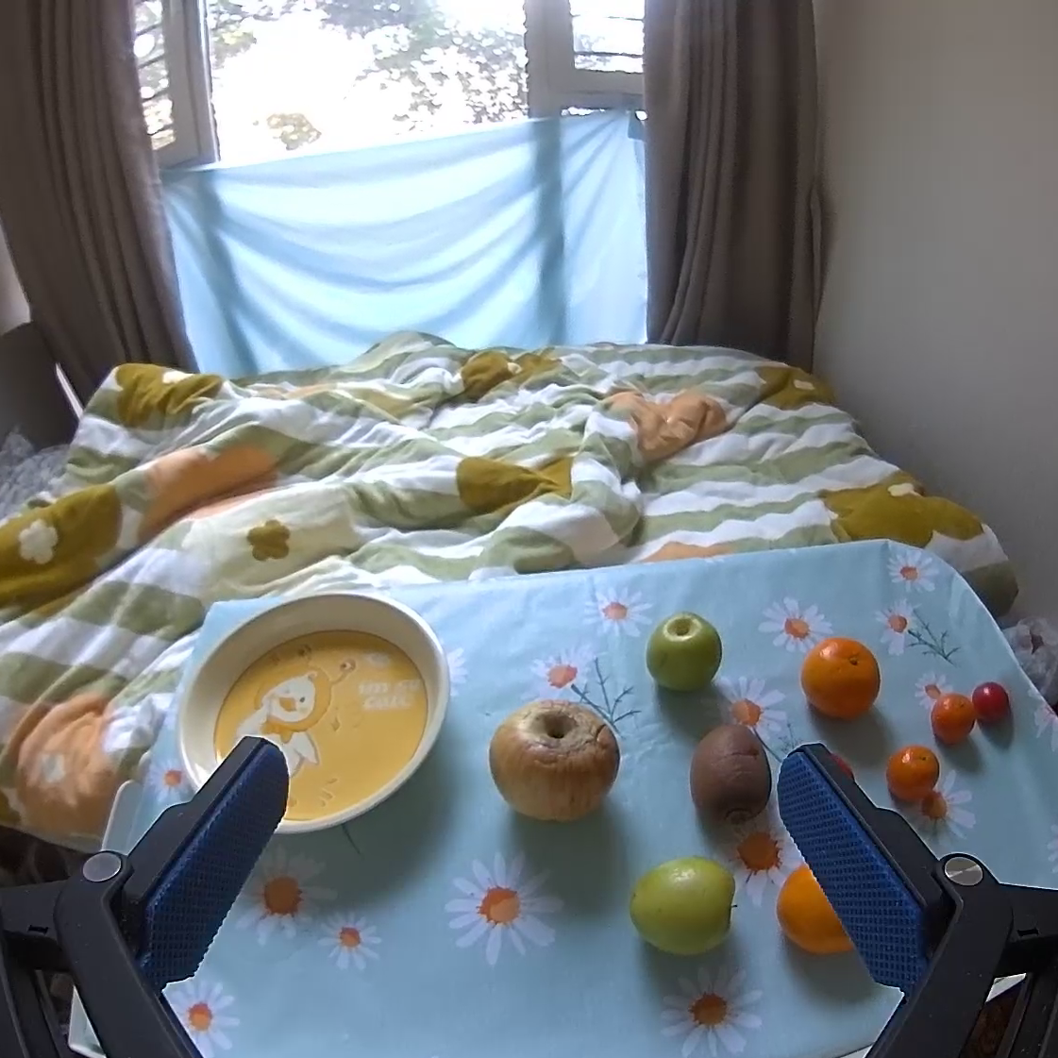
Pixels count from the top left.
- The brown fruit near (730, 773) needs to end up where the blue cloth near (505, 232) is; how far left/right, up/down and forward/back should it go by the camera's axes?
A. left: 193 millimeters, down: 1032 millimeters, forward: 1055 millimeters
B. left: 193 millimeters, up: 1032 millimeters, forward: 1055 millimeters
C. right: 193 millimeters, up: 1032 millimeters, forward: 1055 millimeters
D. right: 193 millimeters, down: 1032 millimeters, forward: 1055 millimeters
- B
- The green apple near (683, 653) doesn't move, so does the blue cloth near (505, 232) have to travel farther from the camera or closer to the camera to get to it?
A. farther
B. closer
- B
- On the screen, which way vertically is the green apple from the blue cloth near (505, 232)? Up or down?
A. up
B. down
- B
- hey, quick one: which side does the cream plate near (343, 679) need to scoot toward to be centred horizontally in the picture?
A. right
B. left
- A
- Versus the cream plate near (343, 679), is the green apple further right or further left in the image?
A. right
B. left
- A
